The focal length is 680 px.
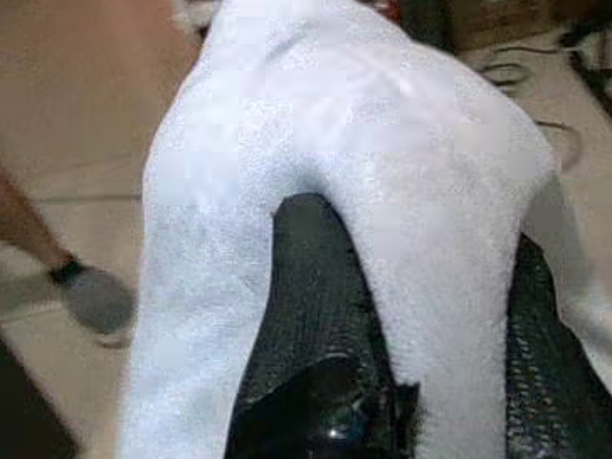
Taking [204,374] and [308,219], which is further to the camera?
[204,374]

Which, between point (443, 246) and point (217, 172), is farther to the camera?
point (217, 172)

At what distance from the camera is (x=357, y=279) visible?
0.067 metres

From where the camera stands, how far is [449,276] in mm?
65

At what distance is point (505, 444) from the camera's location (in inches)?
2.41

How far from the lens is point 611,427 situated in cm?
6.1

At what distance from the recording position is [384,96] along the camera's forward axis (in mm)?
90

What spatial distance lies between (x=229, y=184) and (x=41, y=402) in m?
1.021

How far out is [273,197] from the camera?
3.90 inches

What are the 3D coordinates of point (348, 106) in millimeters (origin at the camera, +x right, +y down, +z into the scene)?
(6, -16, 91)

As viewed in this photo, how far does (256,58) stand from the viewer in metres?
0.128

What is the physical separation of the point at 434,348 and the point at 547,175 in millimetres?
38

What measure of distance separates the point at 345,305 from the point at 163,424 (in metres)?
0.063

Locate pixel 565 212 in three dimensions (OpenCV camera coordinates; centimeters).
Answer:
(4.3, -0.3, 11.0)

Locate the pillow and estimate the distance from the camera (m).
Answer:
(313, 128), 0.094 m

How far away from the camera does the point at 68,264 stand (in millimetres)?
1307

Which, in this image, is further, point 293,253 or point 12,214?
point 12,214
